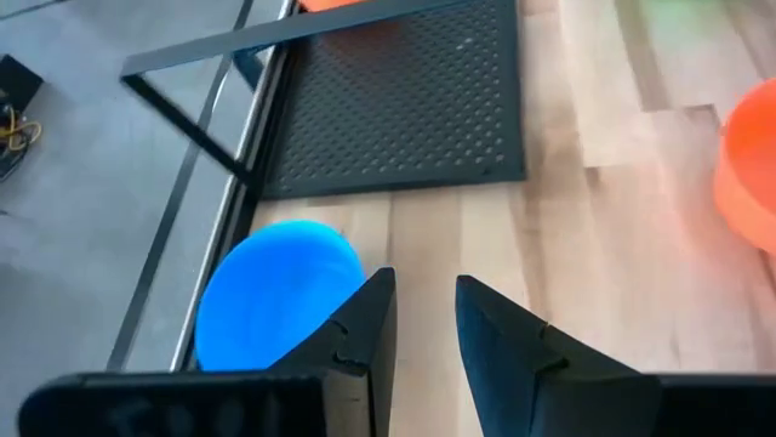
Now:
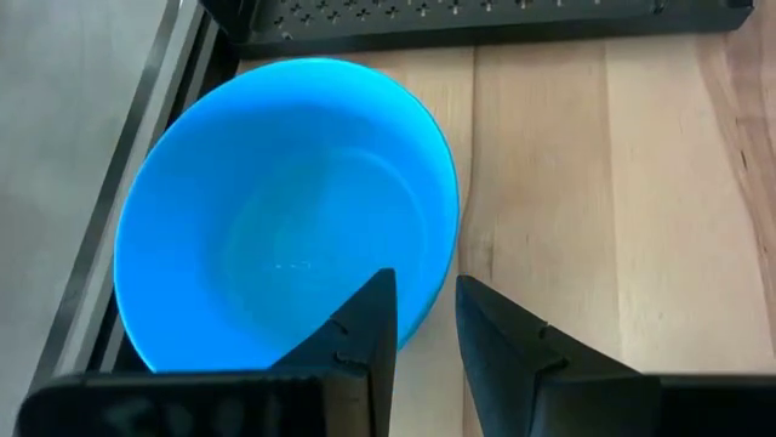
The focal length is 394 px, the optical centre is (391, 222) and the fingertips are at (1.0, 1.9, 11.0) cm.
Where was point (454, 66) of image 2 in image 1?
[379, 203]
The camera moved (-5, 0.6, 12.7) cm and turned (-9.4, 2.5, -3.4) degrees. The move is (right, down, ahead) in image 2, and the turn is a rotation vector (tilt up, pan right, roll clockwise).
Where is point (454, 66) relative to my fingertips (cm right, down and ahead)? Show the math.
Match in image 1: (379, 203)
Lens distortion: small
With the camera's turn undone = (379, 203) rotated by (9.4, -2.5, 3.4) degrees = (364, 136)
Disparity in x = 364 - 454 = -90 px
Pixels from centre = 364 - 391 = -27 px
Depth = (focal length * move right - pixels from centre * move ahead) / disparity = (394 * (-5) - (-27) * 12.7) / (-90) = (-1970 - (-342.9)) / (-90) = -1627.1 / (-90) = 18.1 cm
Right of the camera = (x - centre x) * depth / focal length = (454 - 391) * 18.1 / 394 = 2.9 cm
Down from the camera = (y - centre y) * depth / focal length = (66 - 222) * 18.1 / 394 = -7.2 cm
From the fingertips = (right, down, depth) - fingertips = (2.9, -7.2, 18.1) - (1.0, 1.9, 11.0) = (1.9, -9.1, 7.1) cm
Is that point where the fingertips would close? no
